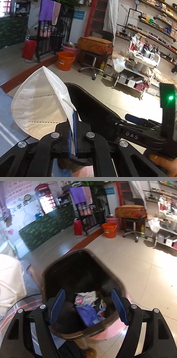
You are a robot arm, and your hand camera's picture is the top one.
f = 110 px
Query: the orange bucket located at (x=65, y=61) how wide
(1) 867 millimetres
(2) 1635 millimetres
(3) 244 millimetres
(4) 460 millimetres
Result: 3
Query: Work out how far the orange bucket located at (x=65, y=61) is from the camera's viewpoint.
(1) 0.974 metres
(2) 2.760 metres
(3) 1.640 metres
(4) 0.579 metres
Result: 3
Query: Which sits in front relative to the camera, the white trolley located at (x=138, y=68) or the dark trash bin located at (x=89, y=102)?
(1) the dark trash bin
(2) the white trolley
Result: 1
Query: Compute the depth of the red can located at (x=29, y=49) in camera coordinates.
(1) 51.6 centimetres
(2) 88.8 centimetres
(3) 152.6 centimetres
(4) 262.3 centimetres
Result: 3
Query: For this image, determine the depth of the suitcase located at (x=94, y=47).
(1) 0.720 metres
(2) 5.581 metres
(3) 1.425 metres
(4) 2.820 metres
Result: 3
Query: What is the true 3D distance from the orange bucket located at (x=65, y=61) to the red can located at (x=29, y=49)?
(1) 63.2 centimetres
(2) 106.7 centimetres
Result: 1
